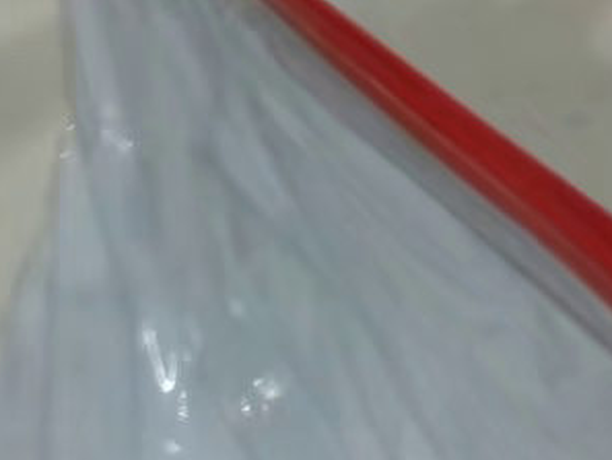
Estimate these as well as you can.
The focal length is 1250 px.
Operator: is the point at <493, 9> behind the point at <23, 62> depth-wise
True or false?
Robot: false
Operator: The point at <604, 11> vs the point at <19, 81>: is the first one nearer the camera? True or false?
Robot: true
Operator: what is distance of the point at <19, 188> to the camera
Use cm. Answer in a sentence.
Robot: The point at <19, 188> sits 43.8cm from the camera.
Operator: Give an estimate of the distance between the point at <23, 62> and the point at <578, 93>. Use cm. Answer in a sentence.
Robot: The vector from the point at <23, 62> to the point at <578, 93> has a length of 22.8cm.
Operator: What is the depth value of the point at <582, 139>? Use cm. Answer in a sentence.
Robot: Along the camera's viewing axis, the point at <582, 139> is 32.9cm out.
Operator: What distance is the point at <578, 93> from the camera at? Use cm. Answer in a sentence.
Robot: The point at <578, 93> sits 33.6cm from the camera.
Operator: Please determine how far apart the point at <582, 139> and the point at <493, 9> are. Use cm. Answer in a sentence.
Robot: The real-world distance between the point at <582, 139> and the point at <493, 9> is approximately 5.3cm.
